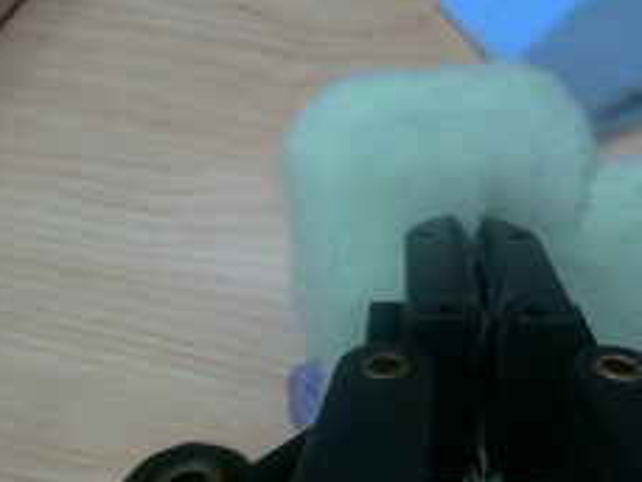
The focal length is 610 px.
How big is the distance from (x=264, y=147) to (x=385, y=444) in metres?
0.196

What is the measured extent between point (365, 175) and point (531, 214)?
0.027 m

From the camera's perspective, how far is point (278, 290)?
20.8 cm

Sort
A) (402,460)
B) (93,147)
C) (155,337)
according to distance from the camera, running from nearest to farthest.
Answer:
(402,460) < (155,337) < (93,147)

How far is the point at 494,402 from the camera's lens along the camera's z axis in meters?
0.075

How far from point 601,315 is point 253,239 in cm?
14.6

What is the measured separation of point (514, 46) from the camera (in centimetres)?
22.6

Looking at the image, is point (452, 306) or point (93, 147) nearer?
point (452, 306)

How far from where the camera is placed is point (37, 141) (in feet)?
0.920

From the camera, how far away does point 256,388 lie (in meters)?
0.192

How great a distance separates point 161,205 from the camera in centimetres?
24.2

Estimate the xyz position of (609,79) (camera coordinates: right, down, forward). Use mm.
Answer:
(97, -54, 193)

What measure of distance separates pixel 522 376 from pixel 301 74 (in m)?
0.211

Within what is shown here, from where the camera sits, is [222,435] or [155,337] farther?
[155,337]

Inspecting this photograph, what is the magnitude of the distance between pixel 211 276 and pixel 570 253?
0.482ft

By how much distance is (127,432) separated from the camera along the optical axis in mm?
197

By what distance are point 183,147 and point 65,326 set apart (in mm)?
82

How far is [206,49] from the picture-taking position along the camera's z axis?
28.6 centimetres

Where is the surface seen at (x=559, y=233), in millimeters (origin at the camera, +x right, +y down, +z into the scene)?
(39, -1, 95)

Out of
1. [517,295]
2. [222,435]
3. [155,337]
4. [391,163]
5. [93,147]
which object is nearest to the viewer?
[517,295]

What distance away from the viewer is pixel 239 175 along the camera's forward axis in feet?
0.787

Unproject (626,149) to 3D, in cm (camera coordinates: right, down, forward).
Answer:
(10.6, -3.2, 19.9)

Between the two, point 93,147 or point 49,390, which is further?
point 93,147
